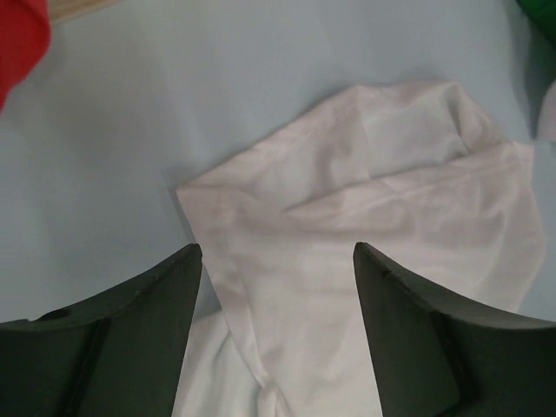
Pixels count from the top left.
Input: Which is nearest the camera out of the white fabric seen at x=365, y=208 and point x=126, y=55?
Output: point x=126, y=55
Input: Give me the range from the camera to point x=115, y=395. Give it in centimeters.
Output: 7.4
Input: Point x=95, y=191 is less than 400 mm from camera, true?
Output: Yep.
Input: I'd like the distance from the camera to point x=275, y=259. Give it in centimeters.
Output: 20.5
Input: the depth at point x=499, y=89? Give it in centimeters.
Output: 29.6
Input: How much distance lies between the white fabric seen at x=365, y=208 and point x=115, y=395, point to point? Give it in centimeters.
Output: 18.6
